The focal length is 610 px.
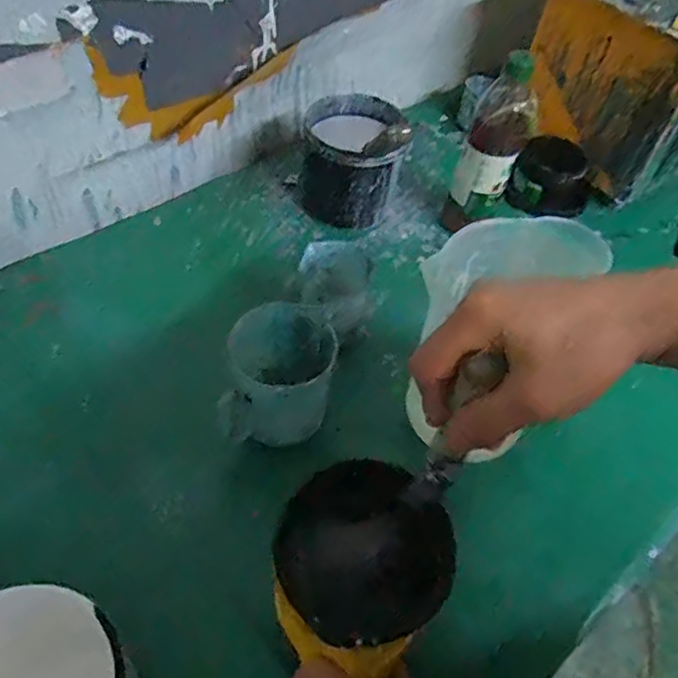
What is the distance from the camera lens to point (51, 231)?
729 mm

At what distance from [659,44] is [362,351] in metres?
0.513

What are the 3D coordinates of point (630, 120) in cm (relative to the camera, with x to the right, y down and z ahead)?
(39.2, -29.4, 82.6)

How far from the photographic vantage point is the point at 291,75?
817 millimetres

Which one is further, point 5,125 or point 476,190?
point 476,190

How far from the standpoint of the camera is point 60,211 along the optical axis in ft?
2.383

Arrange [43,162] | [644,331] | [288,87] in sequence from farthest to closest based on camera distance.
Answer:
1. [288,87]
2. [43,162]
3. [644,331]

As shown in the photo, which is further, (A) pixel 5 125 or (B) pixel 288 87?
(B) pixel 288 87

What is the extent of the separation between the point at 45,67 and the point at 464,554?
633 mm

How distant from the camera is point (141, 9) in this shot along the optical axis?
0.635m

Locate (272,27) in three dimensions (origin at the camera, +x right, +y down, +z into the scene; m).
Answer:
(-0.081, -0.380, 0.749)

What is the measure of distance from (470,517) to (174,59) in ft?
1.938

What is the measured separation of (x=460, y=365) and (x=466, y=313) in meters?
0.028

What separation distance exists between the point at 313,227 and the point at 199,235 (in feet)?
0.465

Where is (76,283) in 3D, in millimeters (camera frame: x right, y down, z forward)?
(-298, -63, 695)

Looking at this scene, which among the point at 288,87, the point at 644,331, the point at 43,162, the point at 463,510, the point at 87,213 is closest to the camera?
the point at 644,331

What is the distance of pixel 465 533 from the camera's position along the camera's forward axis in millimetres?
601

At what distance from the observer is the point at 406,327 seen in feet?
2.314

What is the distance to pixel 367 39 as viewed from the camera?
84.9cm

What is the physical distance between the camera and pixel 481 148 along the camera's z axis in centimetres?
68.1

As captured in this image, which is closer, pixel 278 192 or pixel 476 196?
pixel 476 196

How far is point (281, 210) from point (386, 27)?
12.29 inches

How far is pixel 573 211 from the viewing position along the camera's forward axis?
0.867 meters
